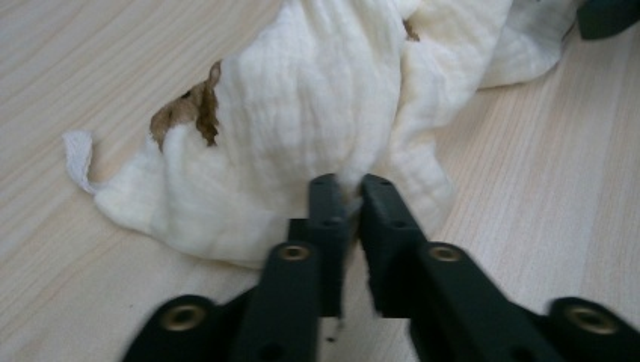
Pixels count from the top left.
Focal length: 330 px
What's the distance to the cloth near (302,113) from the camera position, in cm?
9.9
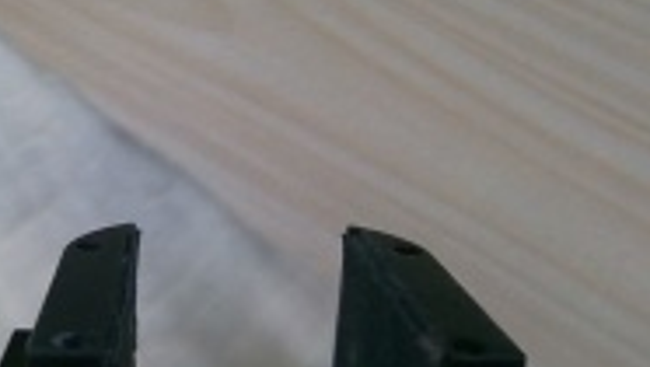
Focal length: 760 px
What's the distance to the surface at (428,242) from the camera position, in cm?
15.5
